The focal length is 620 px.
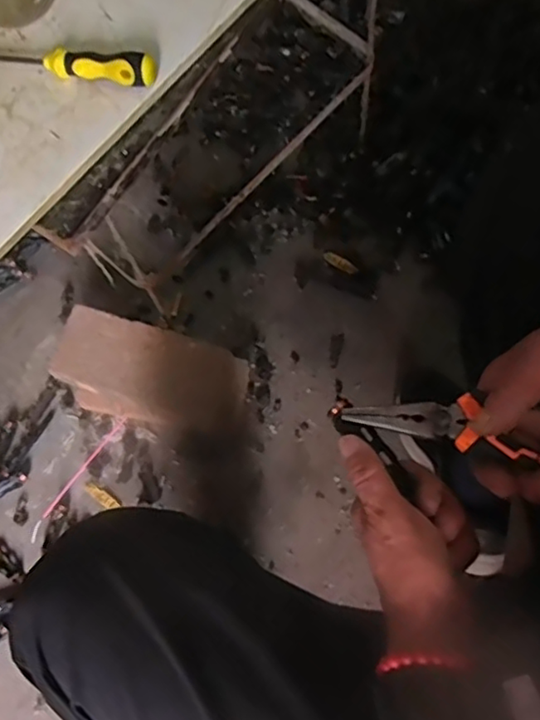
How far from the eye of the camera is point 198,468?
79.4 centimetres

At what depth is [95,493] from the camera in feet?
2.60

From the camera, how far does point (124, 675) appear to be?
1.032 ft

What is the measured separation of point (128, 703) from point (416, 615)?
6.28 inches

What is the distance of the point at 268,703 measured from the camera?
12.19 inches

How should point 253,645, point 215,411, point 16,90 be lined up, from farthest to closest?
point 215,411 → point 16,90 → point 253,645

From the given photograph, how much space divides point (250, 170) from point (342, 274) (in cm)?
20.8

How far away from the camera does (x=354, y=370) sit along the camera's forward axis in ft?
2.68

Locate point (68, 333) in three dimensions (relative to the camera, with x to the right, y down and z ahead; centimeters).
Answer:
(-25.4, -3.3, 77.2)

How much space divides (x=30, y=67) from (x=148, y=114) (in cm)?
9.3

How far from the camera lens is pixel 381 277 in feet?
2.81

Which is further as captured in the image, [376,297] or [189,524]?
[376,297]

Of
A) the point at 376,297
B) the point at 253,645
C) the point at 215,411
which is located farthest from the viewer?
the point at 376,297

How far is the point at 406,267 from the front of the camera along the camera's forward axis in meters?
0.85

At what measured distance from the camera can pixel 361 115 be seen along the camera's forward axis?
86.4 centimetres

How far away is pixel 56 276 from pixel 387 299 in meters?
0.47

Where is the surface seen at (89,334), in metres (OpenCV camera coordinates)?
(-0.226, -0.031, 0.768)

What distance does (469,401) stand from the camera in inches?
14.16

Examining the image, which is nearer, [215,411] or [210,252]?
[215,411]

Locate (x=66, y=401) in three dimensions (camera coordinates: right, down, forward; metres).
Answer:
(-0.278, 0.058, 0.833)

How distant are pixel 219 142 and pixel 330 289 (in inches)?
11.19

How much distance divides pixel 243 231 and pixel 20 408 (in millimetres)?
399

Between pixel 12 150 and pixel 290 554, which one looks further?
pixel 290 554
